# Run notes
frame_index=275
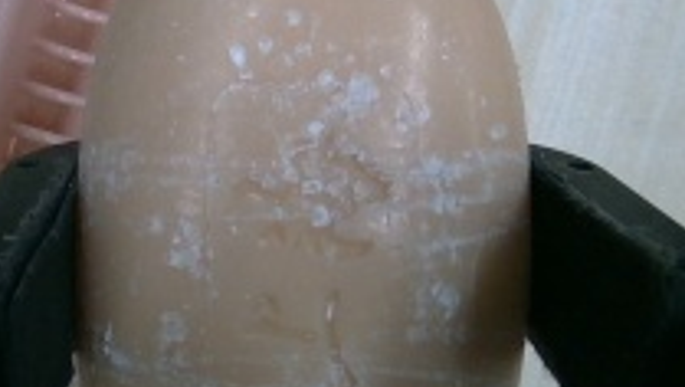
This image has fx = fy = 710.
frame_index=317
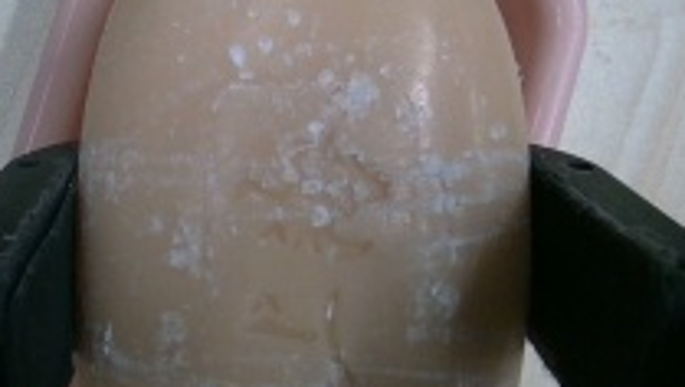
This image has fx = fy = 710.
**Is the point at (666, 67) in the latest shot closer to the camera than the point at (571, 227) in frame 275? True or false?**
false

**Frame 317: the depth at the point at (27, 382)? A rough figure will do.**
approximately 69 mm

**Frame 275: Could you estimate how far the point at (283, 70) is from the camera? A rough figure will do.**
approximately 76 mm

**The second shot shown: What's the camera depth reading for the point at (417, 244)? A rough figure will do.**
approximately 80 mm

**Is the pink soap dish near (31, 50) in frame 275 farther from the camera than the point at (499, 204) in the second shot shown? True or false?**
true

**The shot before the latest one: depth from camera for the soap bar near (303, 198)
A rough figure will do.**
approximately 76 mm

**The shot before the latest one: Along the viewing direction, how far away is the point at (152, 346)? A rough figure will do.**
approximately 77 mm

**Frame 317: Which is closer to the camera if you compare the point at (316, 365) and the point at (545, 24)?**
the point at (316, 365)

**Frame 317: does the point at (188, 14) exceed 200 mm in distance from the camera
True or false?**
false

